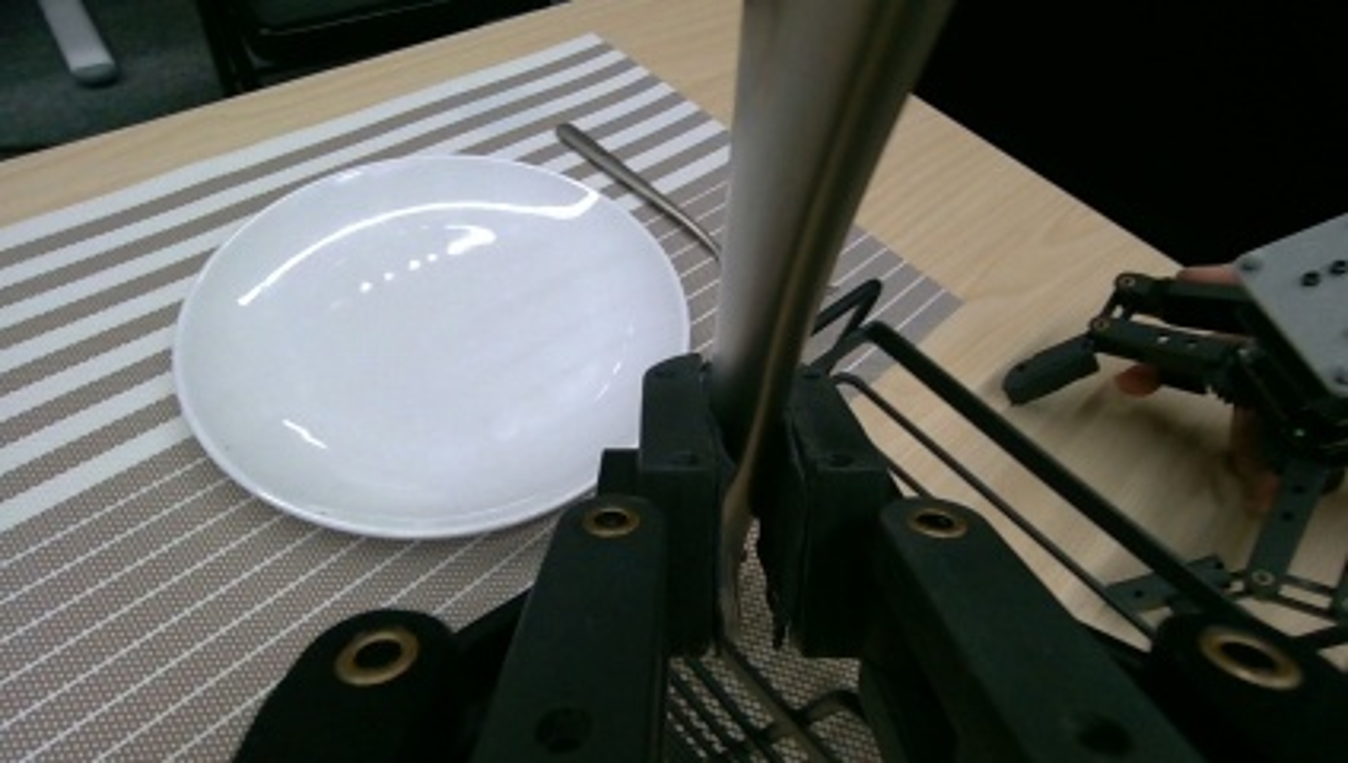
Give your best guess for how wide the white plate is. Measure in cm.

19.5

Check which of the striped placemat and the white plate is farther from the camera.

white plate

